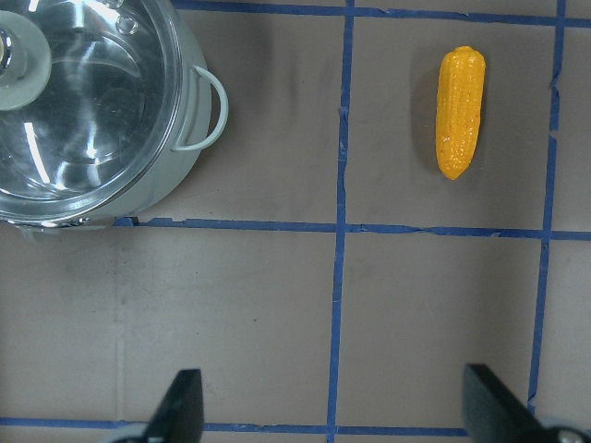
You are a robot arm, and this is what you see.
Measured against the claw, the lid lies left.
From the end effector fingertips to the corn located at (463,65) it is 38 cm.
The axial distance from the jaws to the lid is 24 cm.
